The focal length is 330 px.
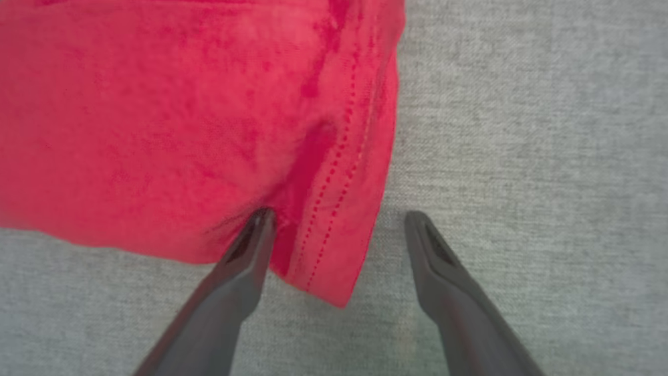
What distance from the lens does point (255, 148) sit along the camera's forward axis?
92mm

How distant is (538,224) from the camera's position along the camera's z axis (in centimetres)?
10.1

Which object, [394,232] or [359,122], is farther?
[394,232]

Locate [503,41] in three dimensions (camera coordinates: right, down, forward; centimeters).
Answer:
(5.3, -4.6, 10.2)

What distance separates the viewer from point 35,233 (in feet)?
0.383

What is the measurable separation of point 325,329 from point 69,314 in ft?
0.318

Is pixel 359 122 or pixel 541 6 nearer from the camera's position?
pixel 359 122

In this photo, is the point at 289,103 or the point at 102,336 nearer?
the point at 289,103

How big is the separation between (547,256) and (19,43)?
178mm

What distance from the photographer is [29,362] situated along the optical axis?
122 mm

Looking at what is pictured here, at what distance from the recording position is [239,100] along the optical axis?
9.1 centimetres

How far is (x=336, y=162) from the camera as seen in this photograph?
0.274 feet

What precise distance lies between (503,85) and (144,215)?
11.9 cm

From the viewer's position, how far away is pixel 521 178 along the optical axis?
101 millimetres

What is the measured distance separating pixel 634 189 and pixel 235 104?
12.2 centimetres

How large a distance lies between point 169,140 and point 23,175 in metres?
0.054

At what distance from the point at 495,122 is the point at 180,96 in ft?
0.311

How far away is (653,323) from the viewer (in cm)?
10.0

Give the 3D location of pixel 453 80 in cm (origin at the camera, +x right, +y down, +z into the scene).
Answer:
(3.7, -3.4, 10.3)

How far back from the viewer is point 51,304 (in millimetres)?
118

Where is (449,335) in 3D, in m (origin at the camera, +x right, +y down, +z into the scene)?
(0.025, 0.033, 0.073)
